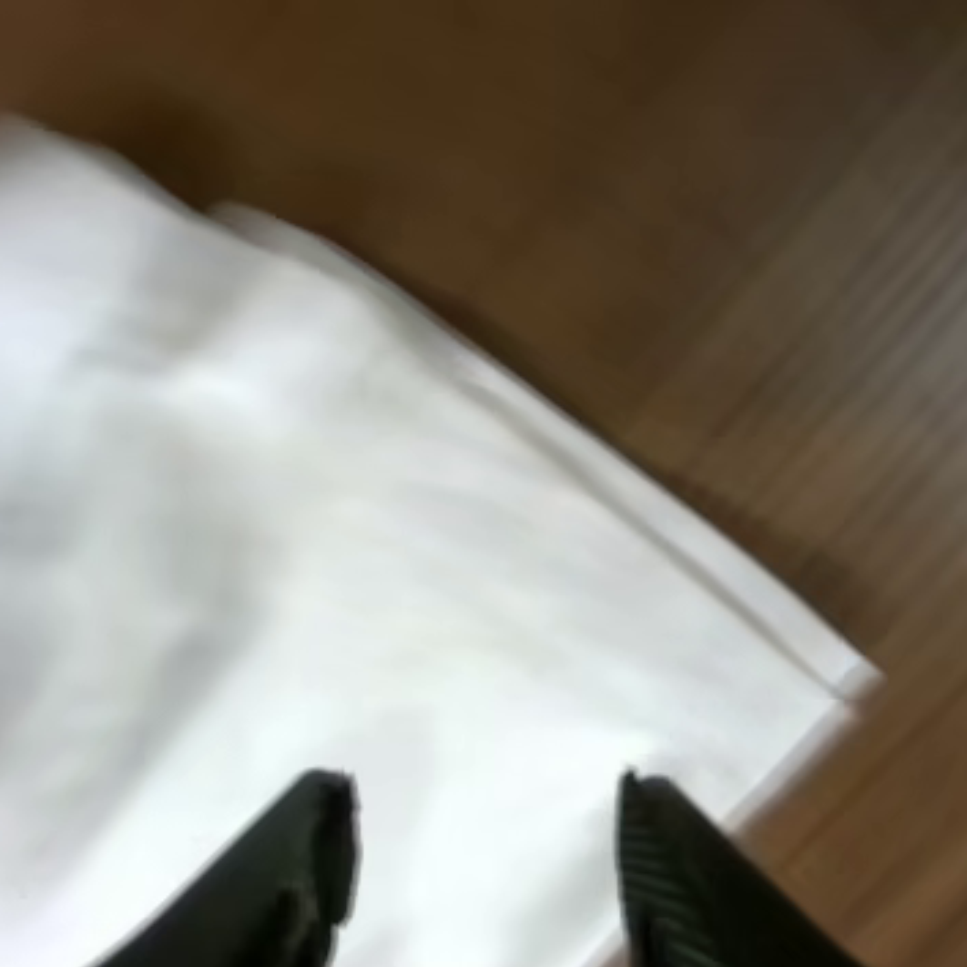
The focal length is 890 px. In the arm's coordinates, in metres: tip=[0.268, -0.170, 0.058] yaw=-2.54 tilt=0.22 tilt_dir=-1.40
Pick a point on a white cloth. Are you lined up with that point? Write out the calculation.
White cloth: at (116, 531)
Spot straight below the gripper: (452, 587)
Gap right in the picture ≈ -0.060 m
Gap up in the picture ≈ 0.011 m
Picture right, in the arm's axes = (cos(yaw), sin(yaw)) = (cos(-2.54), sin(-2.54)) = (-0.824, -0.566)
Picture up, in the arm's axes = (-sin(yaw), cos(yaw)) = (0.566, -0.824)
Move = gap right × picture right + gap up × picture up = -0.060 × (-0.824, -0.566) + 0.011 × (0.566, -0.824) = (0.056, 0.025) m
Target = tip + move = (0.268, -0.170) + (0.056, 0.025) = (0.324, -0.145) m
Distance to move = √(0.056² + 0.025²) = 0.061 m
Lined up (within 0.02 m)? 0.061 ≥ 0.02, so no
